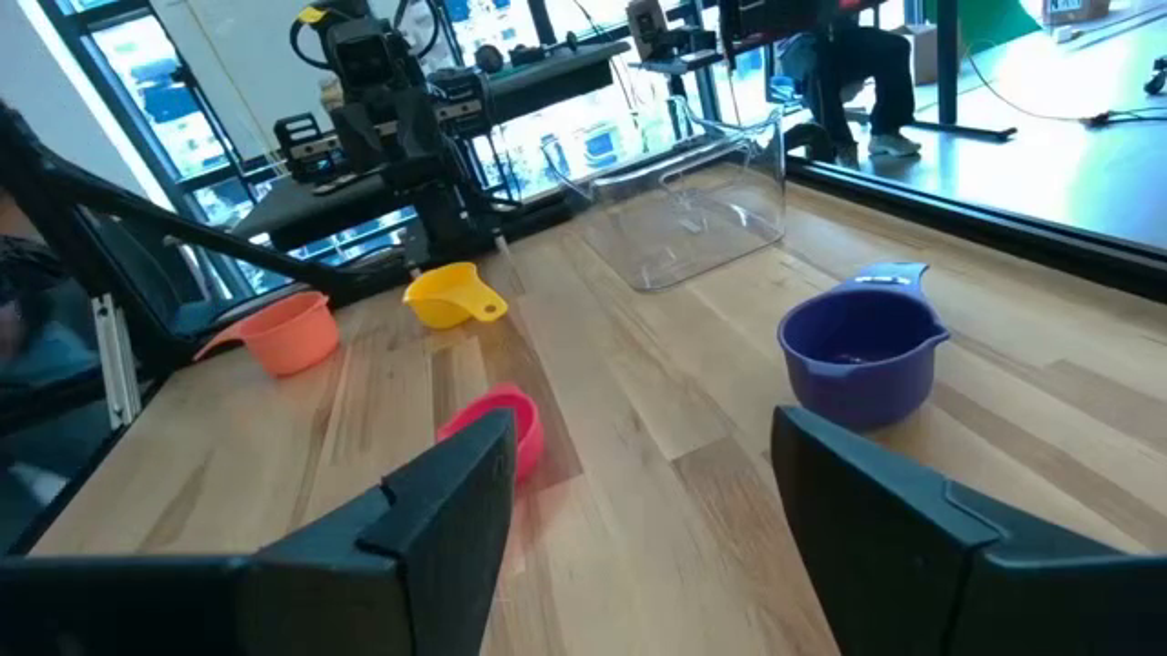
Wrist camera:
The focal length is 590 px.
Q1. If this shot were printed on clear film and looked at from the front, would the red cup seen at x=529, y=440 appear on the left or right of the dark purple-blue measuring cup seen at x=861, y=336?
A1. Left

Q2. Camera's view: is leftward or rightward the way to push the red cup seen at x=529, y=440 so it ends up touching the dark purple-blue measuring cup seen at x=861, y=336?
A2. Rightward

